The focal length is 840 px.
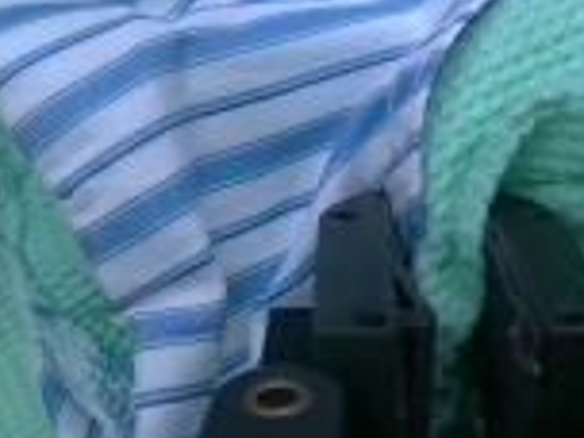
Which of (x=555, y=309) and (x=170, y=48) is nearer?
(x=555, y=309)

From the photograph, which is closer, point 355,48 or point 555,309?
point 555,309

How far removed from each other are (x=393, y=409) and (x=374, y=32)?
0.154 feet

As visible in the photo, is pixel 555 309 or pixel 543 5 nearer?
pixel 555 309

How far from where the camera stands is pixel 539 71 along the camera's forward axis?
0.312 ft

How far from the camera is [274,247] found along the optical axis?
10.1 centimetres

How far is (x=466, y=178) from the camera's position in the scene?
9.2 cm

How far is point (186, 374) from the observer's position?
96mm

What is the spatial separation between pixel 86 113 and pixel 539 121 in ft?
0.166

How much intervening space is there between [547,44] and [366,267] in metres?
0.037

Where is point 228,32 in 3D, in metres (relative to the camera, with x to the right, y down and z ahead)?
(-0.007, -0.022, 0.098)

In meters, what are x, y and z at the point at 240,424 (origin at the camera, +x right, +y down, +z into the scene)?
(-0.004, 0.016, 0.065)

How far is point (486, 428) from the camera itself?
0.088 m

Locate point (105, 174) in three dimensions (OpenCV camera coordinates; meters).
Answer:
(-0.020, -0.005, 0.093)

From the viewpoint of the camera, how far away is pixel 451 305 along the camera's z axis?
90 millimetres

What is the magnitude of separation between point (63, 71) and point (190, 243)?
0.023 metres

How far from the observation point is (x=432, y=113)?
0.097 metres

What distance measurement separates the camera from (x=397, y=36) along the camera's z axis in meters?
0.101

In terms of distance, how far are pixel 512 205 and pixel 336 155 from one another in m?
0.022

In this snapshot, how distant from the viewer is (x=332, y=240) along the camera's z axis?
89 mm
